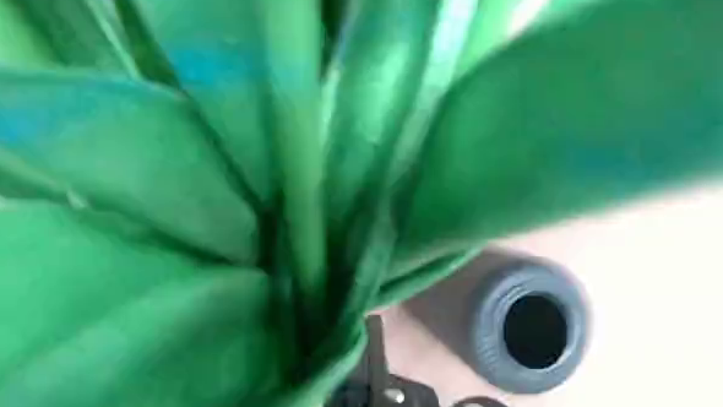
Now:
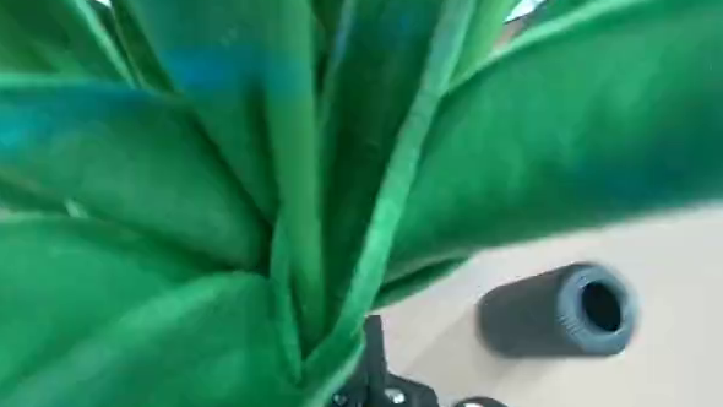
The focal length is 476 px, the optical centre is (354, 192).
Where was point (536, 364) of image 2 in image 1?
hidden
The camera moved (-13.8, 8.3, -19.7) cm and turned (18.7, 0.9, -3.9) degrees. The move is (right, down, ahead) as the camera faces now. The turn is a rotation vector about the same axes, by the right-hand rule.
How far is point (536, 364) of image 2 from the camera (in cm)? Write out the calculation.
Match in image 1: hidden, so can't triangulate
Estimated depth ≈ 63.3 cm
